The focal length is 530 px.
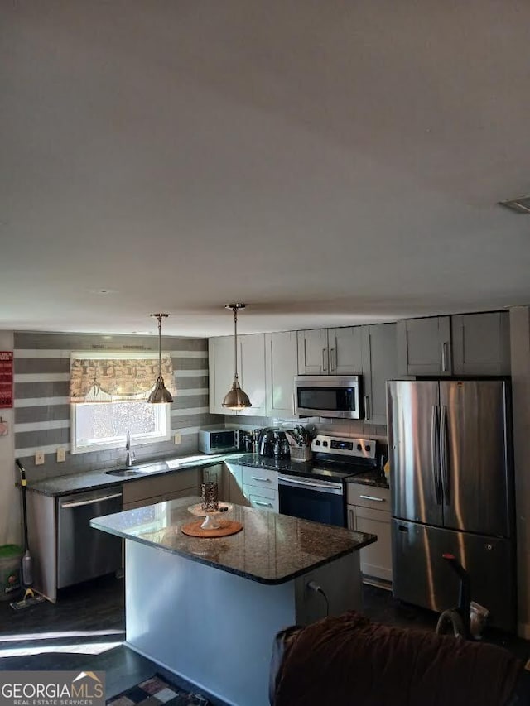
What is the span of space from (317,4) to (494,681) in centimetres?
141

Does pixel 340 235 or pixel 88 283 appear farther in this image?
pixel 88 283

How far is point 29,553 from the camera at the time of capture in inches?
175

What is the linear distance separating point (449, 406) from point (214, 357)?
10.1ft

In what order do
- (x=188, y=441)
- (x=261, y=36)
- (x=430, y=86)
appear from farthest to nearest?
(x=188, y=441) → (x=430, y=86) → (x=261, y=36)

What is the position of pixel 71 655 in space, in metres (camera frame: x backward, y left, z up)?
(-3.42, 1.24, -1.94)

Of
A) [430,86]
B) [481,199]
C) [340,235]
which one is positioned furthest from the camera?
[340,235]

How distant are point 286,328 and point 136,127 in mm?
4200

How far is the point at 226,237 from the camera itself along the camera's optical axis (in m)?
1.56

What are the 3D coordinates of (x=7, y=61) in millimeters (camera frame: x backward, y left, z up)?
(-673, 325, 367)

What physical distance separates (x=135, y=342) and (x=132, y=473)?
4.43 feet

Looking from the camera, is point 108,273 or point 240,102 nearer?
point 240,102

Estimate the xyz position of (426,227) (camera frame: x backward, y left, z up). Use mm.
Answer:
(-1483, -447, 350)

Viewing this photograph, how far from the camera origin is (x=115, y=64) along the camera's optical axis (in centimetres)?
69

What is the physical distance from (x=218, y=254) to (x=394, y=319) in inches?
110

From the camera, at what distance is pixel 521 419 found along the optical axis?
3.56 meters

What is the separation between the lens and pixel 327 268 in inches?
80.4

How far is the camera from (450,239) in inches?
64.1

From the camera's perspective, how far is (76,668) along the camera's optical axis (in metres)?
3.28

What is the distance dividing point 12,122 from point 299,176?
536 millimetres

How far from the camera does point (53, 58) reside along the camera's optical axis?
26.5 inches

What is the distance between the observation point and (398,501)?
4043mm

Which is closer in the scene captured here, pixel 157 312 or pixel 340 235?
pixel 340 235
